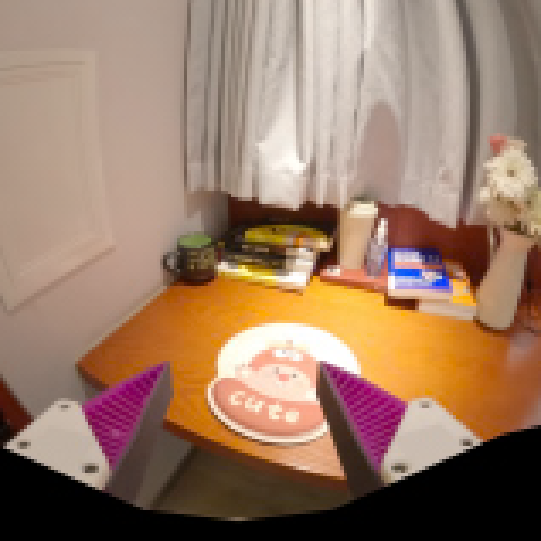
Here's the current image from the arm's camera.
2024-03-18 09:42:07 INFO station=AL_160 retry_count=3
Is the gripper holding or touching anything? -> Nothing held, the jaws are open
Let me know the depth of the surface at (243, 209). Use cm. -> Approximately 86.0 cm.
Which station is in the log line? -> The station is AL_160.
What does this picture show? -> A gripper with purple-padded fingers reaching over a wooden desk that has a cartoon mat, books, a mug and a vase of flowers on it.
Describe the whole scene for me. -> A wooden desk sits in a corner against a pale wall, with light grey curtains hanging behind it. Along the back are a dark mug, stacks of books, a pale container, a small clear bottle and a white vase of flowers. A pink and white cartoon mat is near the front edge, between two open gripper fingers with purple ribbed pads.
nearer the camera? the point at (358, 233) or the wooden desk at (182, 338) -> The wooden desk is nearer the lens.
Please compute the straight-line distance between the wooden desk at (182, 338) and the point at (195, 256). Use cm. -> roughly 19.6 cm
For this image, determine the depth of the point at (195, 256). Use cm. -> The point at (195, 256) sits about 63.5 cm away.
